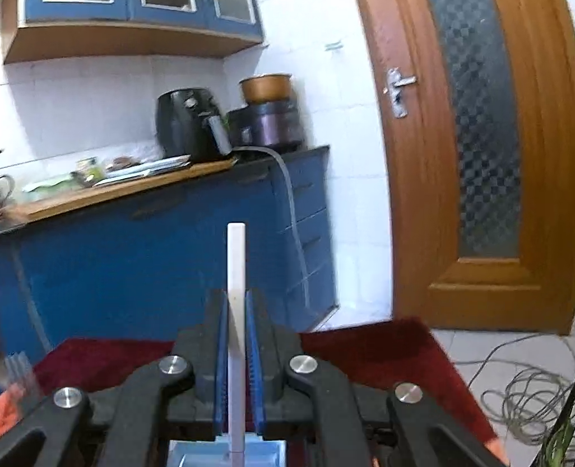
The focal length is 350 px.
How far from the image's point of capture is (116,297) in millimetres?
729

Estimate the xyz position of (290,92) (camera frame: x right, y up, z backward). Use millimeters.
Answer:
(23, 581, -1346)

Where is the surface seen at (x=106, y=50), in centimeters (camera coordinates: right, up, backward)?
(-66.8, 69.7, -103.5)

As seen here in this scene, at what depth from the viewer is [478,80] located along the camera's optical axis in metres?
0.987

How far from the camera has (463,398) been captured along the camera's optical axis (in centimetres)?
29.0

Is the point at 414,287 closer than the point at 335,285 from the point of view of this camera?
Yes

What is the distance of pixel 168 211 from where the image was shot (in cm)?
84.1

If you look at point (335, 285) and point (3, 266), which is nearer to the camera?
point (3, 266)

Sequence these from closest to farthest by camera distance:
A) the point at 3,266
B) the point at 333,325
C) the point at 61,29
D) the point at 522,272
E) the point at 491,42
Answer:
the point at 3,266
the point at 61,29
the point at 491,42
the point at 522,272
the point at 333,325

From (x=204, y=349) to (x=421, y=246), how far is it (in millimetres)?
1304

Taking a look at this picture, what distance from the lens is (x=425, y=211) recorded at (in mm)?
1221

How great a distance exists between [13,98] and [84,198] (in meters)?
0.669

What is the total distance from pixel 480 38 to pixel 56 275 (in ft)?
4.745

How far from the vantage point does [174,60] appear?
136.6 centimetres

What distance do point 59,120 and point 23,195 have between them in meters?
0.325

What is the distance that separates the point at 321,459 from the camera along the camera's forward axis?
0.178ft

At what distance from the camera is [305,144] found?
4.899ft
